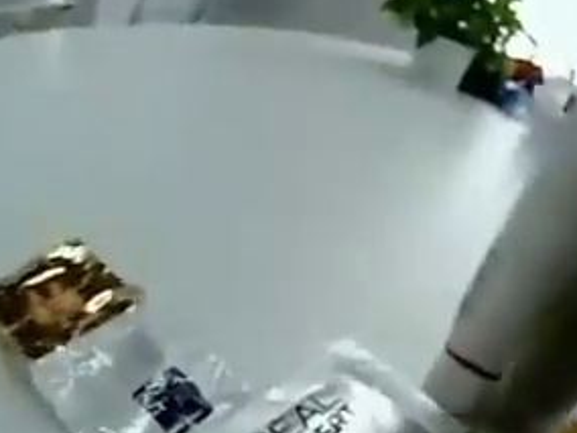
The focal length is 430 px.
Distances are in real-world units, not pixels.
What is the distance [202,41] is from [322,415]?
839mm

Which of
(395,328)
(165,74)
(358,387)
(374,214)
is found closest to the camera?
(358,387)

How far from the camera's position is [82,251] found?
19.4 cm

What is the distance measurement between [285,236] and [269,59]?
22.88 inches

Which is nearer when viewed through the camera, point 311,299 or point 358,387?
point 358,387

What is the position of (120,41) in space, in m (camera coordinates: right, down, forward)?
(-0.312, -0.338, 0.720)

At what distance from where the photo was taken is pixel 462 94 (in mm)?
1024

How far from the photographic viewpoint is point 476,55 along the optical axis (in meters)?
0.961

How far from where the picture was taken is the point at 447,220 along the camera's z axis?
31.2 centimetres

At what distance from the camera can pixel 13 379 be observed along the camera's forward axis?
0.412ft

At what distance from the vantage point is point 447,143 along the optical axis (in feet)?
1.707

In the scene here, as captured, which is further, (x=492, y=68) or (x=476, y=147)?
(x=492, y=68)

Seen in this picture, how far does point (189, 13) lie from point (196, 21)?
8.2cm

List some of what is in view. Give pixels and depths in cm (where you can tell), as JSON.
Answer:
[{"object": "potted plant", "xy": [458, 7], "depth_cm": 88.0}, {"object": "gold sachet", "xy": [51, 297], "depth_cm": 16.3}, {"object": "tall white tube", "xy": [569, 200], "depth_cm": 10.0}, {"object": "small clear sachet", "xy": [143, 393]}]

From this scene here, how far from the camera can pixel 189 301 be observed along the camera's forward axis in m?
0.181

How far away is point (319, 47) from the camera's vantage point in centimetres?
108.5

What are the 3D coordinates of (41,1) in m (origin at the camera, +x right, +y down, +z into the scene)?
(-1.378, -1.276, 1.916)

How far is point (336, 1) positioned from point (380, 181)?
2.591m
